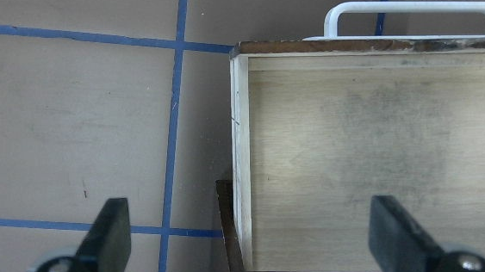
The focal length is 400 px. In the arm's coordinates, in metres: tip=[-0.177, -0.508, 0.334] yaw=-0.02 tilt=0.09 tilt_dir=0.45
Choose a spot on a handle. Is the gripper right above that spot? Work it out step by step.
Handle: pixel (377, 7)
Going straight down, the gripper lands at: (213, 90)
Error right in the picture: about 0.135 m
Error up in the picture: about 0.087 m
Picture right, in the arm's axes = (cos(yaw), sin(yaw)) = (cos(-0.02), sin(-0.02)) = (1.000, -0.020)
Picture up, in the arm's axes = (-sin(yaw), cos(yaw)) = (0.020, 1.000)
Move = error right * picture right + error up * picture up = 0.135 * (1.000, -0.020) + 0.087 * (0.020, 1.000) = (0.137, 0.084) m
Goal = tip + move = (-0.177, -0.508) + (0.137, 0.084) = (-0.040, -0.424) m
Distance to move = sqrt(0.137^2 + 0.084^2) = 0.161 m
Lined up (within 0.02 m)? 0.161 >= 0.02, so no
